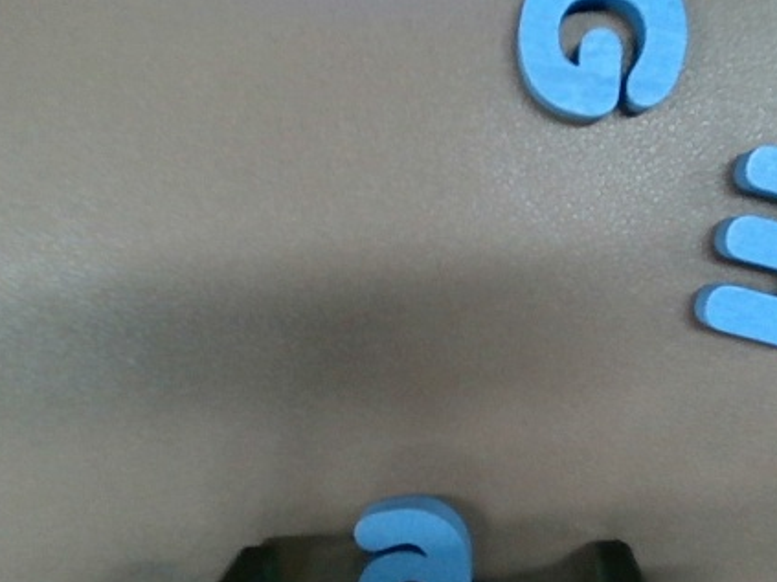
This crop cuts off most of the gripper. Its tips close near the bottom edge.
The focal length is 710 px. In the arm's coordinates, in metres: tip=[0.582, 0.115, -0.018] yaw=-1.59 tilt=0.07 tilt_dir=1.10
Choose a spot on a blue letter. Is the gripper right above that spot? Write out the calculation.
Blue letter: pixel (416, 577)
Going straight down, the gripper lands at: (436, 570)
Gap right in the picture ≈ -0.001 m
Gap up in the picture ≈ 0.008 m
Picture right, in the arm's axes = (cos(yaw), sin(yaw)) = (cos(-1.59), sin(-1.59)) = (-0.019, -1.000)
Picture up, in the arm's axes = (-sin(yaw), cos(yaw)) = (1.000, -0.019)
Move = gap right × picture right + gap up × picture up = -0.001 × (-0.019, -1.000) + 0.008 × (1.000, -0.019) = (0.008, 0.001) m
New position = tip + move = (0.582, 0.115) + (0.008, 0.001) = (0.590, 0.116) m
Distance to move = √(0.008² + 0.001²) = 0.008 m
Lined up (within 0.02 m)? 0.008 < 0.02, so yes
